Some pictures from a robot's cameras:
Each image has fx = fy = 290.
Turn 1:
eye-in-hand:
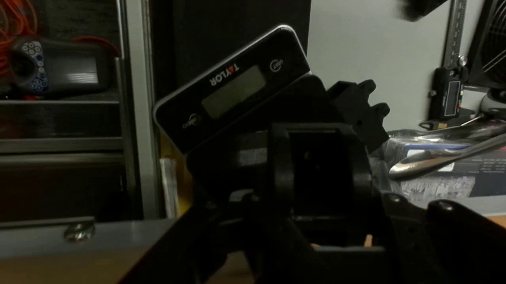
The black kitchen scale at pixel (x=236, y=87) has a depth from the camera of 262 mm.
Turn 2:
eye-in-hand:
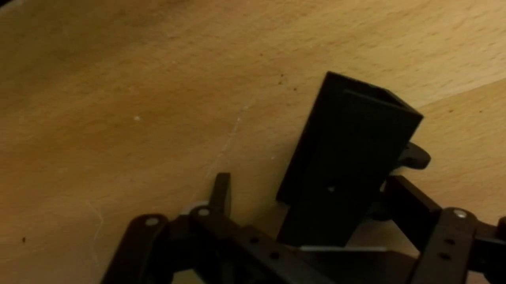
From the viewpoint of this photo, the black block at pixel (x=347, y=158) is 118 mm away.
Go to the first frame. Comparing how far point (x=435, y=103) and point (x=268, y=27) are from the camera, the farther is point (x=435, y=103).
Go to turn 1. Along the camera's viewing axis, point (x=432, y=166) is 314 mm out.
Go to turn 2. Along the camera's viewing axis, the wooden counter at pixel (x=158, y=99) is 144 mm out.
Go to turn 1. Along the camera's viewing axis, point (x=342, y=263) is 90 mm out.
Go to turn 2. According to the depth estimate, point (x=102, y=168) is 164 mm from the camera.
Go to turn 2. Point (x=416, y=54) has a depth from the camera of 129 mm.
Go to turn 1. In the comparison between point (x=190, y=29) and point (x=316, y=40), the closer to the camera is point (x=190, y=29).
